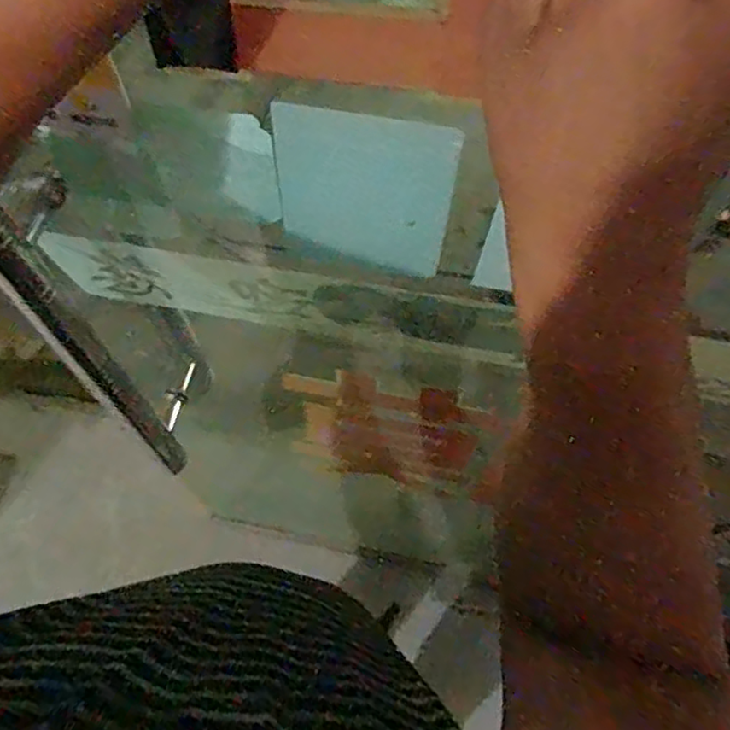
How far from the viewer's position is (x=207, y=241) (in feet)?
1.53

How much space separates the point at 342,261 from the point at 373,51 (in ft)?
0.60

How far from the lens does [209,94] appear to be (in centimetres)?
32.5

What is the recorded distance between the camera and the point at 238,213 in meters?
0.43

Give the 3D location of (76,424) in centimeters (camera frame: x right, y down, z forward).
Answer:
(-78.2, 15.0, 167.8)

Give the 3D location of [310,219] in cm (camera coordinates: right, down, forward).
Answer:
(-3.9, -10.2, 41.7)

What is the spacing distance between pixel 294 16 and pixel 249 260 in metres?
0.22

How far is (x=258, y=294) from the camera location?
1.715ft

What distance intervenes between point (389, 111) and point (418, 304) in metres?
0.19

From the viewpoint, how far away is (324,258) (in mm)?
458

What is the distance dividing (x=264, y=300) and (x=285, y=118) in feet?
0.72

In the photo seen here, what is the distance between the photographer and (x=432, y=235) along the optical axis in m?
0.41

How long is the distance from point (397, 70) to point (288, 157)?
3.63 inches

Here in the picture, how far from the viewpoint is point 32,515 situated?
163.4 centimetres

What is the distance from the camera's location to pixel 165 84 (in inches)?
12.66

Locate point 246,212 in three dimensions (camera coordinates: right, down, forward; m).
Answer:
(-0.085, -0.110, 0.426)

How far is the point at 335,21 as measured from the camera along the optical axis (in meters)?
0.28

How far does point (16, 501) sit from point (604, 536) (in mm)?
1511
